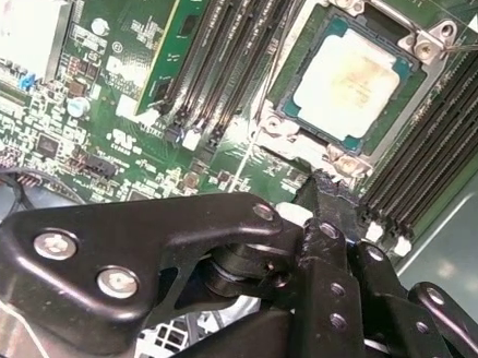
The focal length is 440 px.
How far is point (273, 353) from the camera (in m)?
0.076
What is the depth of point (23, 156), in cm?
25.2
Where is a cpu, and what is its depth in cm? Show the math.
Location: (353, 79)
Endpoints: (319, 129), (372, 44)
Apparent span = √((372 - 319)² + (129 - 44)²) = 100 px
Actual span ≈ 4.9 cm
Distance from the camera = focal length · actual span / apparent span = 440 · 4.9 / 100 = 21.6 cm
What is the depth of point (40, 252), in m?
0.066
